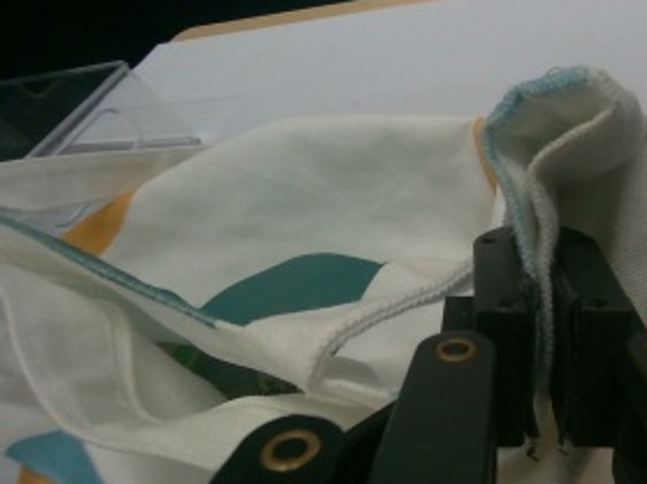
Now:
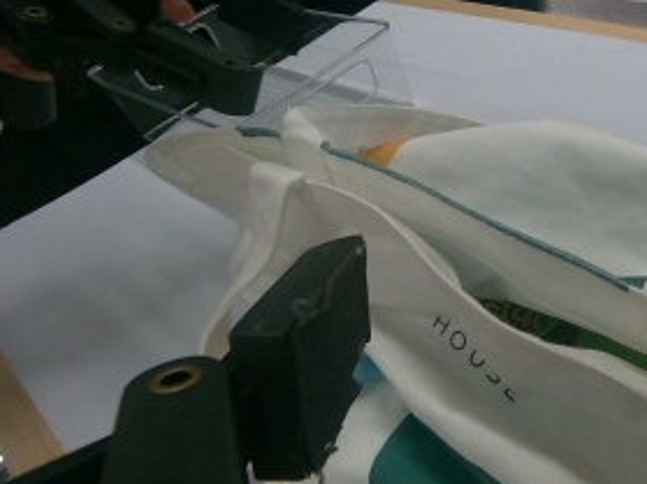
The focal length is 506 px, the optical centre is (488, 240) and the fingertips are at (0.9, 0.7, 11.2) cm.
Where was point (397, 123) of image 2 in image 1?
[138, 168]
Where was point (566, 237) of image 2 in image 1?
[332, 237]
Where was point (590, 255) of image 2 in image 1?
[356, 252]
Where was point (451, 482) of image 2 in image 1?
out of view
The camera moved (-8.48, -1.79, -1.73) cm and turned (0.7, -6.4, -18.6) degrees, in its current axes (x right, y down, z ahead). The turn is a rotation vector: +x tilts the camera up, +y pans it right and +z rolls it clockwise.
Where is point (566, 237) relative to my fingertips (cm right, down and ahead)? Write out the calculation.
In image 1: (332, 237)
Lens distortion: small
Corrected for the turn = (332, 237) rotated by (-0.7, 6.4, 18.6) degrees = (399, 204)
Disparity in x = 399 - 566 = -167 px
Pixels from centre = 399 - 488 = -89 px
Depth = (focal length * move right - pixels from centre * move ahead) / disparity = (506 * (-8.48) - (-89) * (-1.73)) / (-167) = (-4290.88 - 153.97) / (-167) = -4444.85 / (-167) = 26.6 cm
Right of the camera = (x - centre x) * depth / focal length = (566 - 488) * 26.6 / 506 = 4.1 cm
Down from the camera = (y - centre y) * depth / focal length = (237 - 240) * 26.6 / 506 = -0.2 cm
Offset = (right, down, depth) - fingertips = (4.1, -0.2, 26.6) - (0.9, 0.7, 11.2) = (3.2, -0.9, 15.4) cm
Between the fingers? no
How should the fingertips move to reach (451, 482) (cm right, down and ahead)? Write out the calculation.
In image 1: out of view, so can't triangulate
Depth ≈ 20.8 cm
Right of the camera ≈ -1.5 cm
Down from the camera ≈ 10.1 cm
Offset = (right, down, depth) - fingertips = (-1.5, 10.1, 20.8) - (0.9, 0.7, 11.2) = (-2.4, 9.4, 9.6) cm
Between the fingers? no
